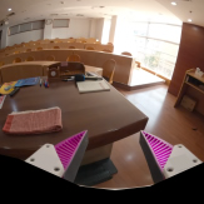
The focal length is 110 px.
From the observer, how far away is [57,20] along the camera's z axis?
5139 millimetres

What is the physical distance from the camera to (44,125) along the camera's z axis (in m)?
0.482

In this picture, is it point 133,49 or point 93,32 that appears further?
point 93,32

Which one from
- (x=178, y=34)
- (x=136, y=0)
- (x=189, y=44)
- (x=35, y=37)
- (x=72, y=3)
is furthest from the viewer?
(x=35, y=37)

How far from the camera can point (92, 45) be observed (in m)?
3.867

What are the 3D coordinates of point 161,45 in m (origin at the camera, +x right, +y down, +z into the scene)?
(2.500, -2.357, 3.670)

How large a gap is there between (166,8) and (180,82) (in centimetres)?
234.2

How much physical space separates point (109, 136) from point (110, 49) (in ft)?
13.637

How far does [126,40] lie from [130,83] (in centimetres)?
333.3

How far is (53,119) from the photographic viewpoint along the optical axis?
0.523m

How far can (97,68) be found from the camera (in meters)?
2.079

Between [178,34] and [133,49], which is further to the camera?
[133,49]

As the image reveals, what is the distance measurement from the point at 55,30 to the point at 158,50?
20.434ft

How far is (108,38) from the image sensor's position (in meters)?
6.127

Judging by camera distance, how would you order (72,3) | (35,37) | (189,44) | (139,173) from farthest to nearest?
(35,37), (72,3), (189,44), (139,173)

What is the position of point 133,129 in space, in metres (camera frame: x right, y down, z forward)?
(0.181, 0.166, 0.618)

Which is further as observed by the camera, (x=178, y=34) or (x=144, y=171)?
(x=178, y=34)

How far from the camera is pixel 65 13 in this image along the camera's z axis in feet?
13.678

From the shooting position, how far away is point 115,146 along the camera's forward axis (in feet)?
5.018

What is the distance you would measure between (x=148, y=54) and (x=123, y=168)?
487.4 cm

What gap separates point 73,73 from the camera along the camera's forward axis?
42.56 inches

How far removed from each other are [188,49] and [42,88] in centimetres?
369.4

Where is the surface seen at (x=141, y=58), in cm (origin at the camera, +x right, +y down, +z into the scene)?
(195.7, -215.9, 486.0)
